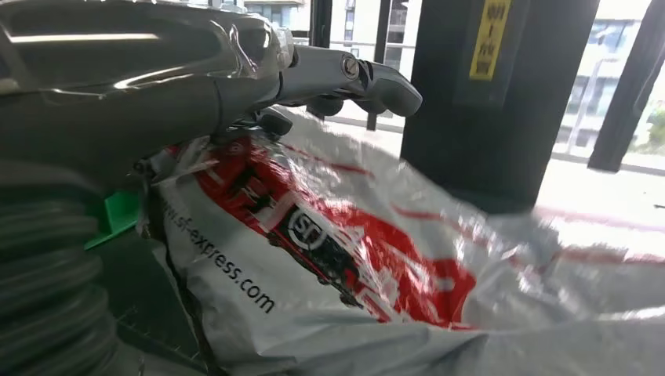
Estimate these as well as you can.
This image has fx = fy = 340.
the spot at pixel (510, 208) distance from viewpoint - 35 cm
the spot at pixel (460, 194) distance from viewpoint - 37 cm
